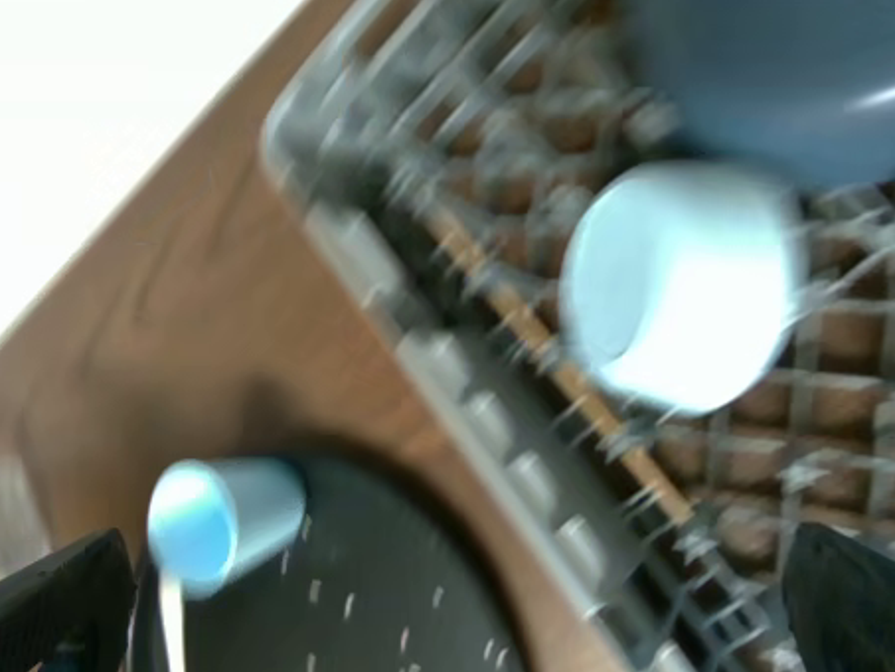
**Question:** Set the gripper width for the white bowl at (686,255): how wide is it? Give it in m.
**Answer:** About 0.108m across.

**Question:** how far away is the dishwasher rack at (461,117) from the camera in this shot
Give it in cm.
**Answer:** Roughly 41.7cm from the viewpoint.

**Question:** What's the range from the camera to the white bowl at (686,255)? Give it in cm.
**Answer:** Estimated at 24.9cm.

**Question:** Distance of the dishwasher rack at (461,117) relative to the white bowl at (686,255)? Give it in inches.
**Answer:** That's roughly 8.7in.

